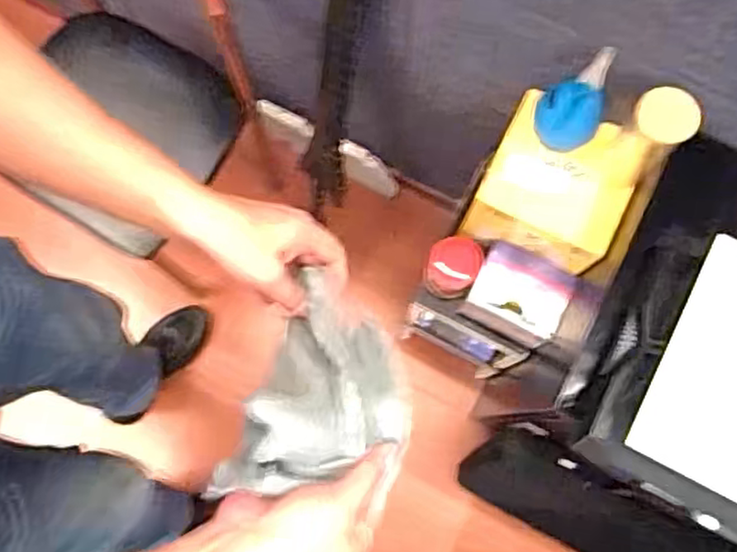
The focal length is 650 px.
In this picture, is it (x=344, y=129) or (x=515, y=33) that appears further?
(x=344, y=129)

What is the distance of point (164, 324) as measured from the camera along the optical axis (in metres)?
1.385

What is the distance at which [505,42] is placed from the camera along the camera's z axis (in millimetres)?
850

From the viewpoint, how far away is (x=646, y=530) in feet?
3.624

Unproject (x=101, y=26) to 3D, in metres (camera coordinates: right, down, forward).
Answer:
(-0.454, -0.423, 1.104)

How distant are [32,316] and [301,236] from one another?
41.7cm

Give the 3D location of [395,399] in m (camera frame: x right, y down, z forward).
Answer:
(0.019, 0.089, 0.469)

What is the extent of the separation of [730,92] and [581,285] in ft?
1.049

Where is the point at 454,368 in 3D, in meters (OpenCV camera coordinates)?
(0.183, 0.197, 1.381)

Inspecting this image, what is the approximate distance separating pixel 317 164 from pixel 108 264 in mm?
500

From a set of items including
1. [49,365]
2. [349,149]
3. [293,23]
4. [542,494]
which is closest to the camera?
[49,365]

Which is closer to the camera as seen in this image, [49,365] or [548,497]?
[49,365]

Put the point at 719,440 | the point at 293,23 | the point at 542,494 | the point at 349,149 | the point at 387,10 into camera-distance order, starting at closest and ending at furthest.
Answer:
the point at 719,440 → the point at 387,10 → the point at 293,23 → the point at 542,494 → the point at 349,149

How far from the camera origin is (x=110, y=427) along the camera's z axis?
4.429 ft

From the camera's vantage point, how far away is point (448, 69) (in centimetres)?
96.4

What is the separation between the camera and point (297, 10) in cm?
102.7

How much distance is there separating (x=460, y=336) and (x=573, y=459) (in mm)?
269

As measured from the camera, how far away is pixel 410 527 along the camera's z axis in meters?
1.355

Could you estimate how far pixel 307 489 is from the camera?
42.6 centimetres

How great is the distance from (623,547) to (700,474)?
633 mm

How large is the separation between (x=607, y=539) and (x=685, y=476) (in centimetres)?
62.6

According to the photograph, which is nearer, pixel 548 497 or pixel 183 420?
pixel 548 497

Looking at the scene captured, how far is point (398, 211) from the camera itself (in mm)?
1455
